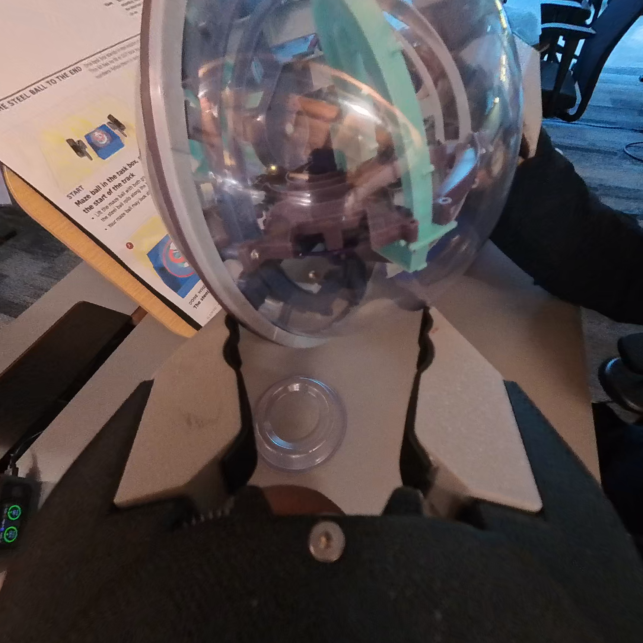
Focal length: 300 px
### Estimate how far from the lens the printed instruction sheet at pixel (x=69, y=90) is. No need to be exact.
I'd say 11 inches.

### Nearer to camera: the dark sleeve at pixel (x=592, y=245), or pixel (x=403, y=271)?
Pixel (x=403, y=271), I think.

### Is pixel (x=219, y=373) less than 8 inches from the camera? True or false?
True

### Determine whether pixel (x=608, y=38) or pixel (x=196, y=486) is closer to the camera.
It's pixel (x=196, y=486).

